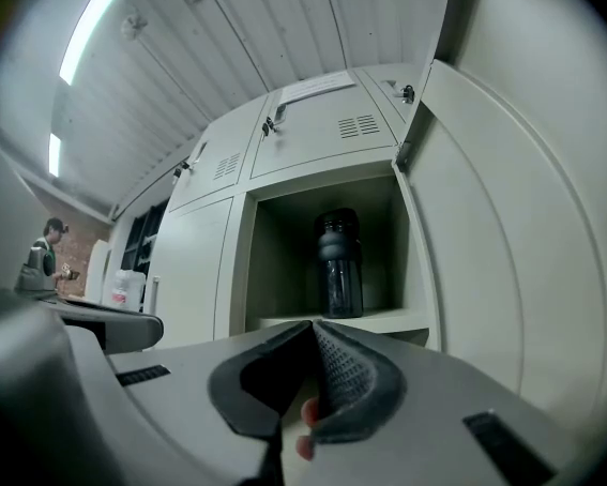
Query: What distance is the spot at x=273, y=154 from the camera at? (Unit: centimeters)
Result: 29.6 centimeters, roughly.
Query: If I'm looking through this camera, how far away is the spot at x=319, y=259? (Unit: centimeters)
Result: 28.7 centimeters, roughly.
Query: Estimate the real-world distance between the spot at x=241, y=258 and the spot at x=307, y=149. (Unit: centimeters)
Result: I'd say 22.1 centimeters.
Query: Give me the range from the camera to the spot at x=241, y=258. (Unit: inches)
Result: It's 9.8 inches away.
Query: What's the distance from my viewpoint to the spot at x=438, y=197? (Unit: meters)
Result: Roughly 0.138 meters.
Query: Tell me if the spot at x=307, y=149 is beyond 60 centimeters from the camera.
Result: No.
